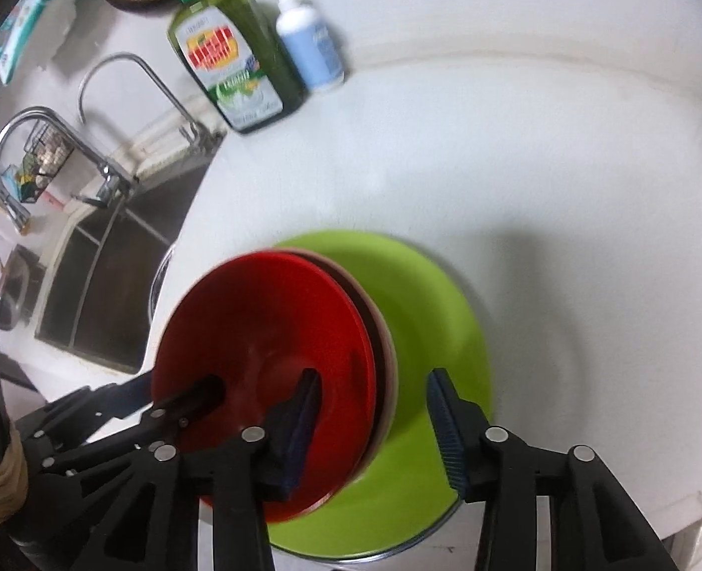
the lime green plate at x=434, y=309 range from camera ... 174 mm
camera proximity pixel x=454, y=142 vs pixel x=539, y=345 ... pixel x=539, y=345
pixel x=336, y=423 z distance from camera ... 132 mm
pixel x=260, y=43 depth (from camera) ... 267 mm
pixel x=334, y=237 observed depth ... 217 mm
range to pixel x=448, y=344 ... 163 mm
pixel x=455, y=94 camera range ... 288 mm
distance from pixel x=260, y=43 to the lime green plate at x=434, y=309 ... 352 mm
